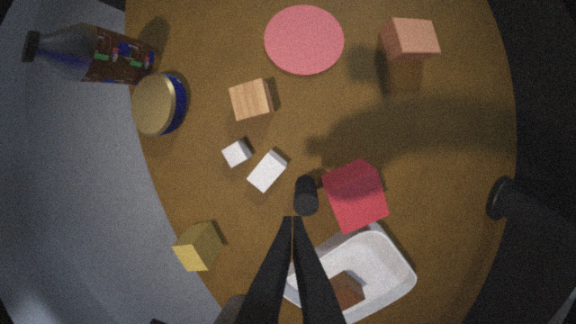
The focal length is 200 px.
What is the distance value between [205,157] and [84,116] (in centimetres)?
181.7

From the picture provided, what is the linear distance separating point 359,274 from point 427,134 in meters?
0.24

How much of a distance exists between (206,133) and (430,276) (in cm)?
47.8

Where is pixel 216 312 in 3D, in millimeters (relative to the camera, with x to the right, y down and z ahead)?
(-643, 1354, 1337)

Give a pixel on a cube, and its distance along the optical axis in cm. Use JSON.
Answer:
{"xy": [251, 100], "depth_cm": 19.4}

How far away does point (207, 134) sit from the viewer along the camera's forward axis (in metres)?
0.24

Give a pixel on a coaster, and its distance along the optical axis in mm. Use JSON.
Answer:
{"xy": [303, 40], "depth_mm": 204}

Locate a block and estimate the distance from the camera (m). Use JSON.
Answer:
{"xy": [267, 171], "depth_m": 0.222}

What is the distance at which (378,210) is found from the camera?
7.53 inches

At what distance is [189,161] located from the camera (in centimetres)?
25.4

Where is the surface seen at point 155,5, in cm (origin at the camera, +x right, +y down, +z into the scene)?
(-21.7, -25.5, 19.9)

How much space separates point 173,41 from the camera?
0.21 meters

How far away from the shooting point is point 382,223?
0.26 metres

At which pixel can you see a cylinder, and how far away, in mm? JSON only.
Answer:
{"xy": [305, 196], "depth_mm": 187}

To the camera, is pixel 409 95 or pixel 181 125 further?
pixel 181 125

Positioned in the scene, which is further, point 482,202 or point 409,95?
point 482,202

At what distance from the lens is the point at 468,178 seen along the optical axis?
0.752 ft

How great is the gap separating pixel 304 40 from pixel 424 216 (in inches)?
11.90

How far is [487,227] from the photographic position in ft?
0.81

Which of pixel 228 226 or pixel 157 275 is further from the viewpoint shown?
pixel 157 275

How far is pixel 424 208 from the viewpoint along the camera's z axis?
0.807 feet

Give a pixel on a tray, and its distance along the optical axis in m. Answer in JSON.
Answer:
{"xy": [364, 267], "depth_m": 0.273}
